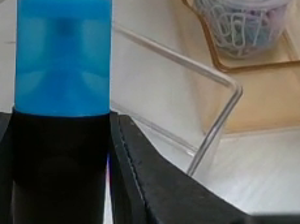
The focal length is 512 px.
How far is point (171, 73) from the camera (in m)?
0.317
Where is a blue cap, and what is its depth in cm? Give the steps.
Location: (63, 61)
Endpoints: (15, 54), (109, 57)
Span in the image = sqrt((109 - 15)^2 + (57 - 54)^2) = 94 px
Actual span: about 2.5 cm
Distance from the camera = focal length * actual span / span in the image = 512 * 2.5 / 94 = 13.6 cm
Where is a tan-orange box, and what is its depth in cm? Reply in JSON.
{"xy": [274, 98], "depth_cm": 26.0}
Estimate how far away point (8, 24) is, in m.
0.352
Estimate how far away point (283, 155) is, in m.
0.279
